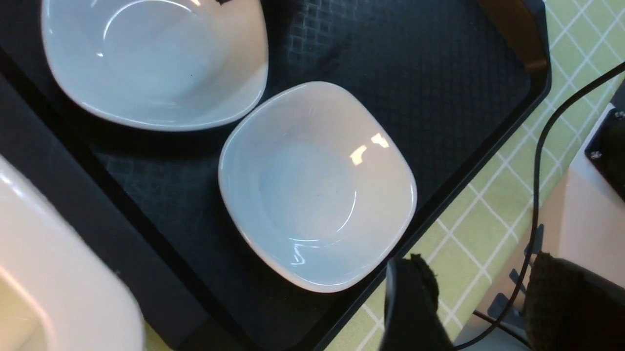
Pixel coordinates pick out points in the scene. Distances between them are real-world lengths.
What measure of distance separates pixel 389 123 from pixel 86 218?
0.728ft

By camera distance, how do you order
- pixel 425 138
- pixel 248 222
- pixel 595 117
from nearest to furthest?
pixel 248 222 → pixel 425 138 → pixel 595 117

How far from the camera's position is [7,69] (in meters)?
0.252

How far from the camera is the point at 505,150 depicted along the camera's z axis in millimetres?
393

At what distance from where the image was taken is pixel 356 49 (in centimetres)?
35.2

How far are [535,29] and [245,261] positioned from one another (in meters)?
0.334

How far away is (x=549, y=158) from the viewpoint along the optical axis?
1.350 ft

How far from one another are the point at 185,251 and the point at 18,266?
153mm

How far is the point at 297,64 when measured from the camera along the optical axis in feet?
1.075

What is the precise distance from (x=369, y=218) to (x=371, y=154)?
46mm

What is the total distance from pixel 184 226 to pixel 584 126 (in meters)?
0.398

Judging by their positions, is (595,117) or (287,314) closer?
(287,314)

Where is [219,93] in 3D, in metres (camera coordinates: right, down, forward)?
(-0.059, -0.055, 0.277)

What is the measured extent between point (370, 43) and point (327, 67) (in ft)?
0.157

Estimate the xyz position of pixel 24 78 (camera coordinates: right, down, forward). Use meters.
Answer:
(-0.167, -0.059, 0.255)

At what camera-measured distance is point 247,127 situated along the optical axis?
269 mm

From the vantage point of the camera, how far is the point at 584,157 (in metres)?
0.439

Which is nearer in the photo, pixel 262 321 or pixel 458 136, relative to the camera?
pixel 262 321

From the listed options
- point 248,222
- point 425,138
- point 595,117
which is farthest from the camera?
point 595,117

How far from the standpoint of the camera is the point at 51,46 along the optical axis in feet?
0.789

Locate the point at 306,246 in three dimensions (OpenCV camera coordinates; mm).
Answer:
(-5, 43, 288)

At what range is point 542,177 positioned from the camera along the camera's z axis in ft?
1.320

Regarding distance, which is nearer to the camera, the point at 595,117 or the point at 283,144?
the point at 283,144
